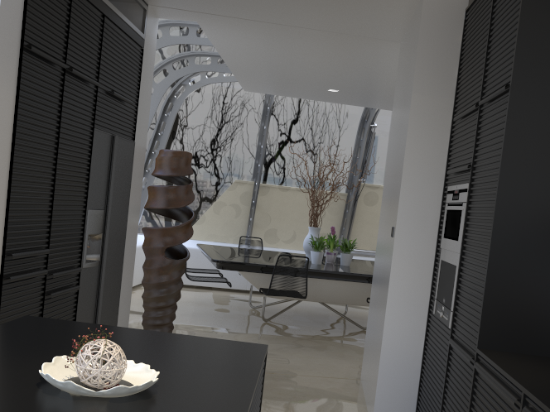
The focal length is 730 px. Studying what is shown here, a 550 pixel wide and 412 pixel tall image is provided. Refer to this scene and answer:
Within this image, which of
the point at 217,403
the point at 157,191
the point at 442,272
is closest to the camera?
the point at 217,403

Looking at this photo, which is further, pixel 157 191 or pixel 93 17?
pixel 157 191

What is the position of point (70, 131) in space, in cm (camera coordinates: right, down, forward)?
(-126, -46, 453)

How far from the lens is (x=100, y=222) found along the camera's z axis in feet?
17.0

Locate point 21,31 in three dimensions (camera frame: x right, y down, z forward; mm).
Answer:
(-1273, -876, 3707)

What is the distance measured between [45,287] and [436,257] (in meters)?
2.47

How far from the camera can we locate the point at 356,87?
8.77 meters

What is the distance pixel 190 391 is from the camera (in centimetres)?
209

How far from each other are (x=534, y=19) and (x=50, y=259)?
2.94 meters

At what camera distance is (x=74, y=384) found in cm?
188

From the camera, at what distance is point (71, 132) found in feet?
14.9

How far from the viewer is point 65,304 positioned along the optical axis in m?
4.69

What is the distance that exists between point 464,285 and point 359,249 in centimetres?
821

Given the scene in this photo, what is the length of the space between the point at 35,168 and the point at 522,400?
2766 millimetres

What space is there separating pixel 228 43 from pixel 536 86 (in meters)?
4.15

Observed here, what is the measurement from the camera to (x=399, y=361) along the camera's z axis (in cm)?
485

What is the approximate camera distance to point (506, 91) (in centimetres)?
355

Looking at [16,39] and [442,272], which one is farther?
[442,272]

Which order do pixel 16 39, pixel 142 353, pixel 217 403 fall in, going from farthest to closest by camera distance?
pixel 16 39 > pixel 142 353 > pixel 217 403

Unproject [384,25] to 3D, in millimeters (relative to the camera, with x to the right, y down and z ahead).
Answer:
(851, -1402, 5824)

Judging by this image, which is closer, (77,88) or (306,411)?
(77,88)

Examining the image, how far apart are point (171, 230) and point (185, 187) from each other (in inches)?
16.7

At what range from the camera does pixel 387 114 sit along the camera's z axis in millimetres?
11497
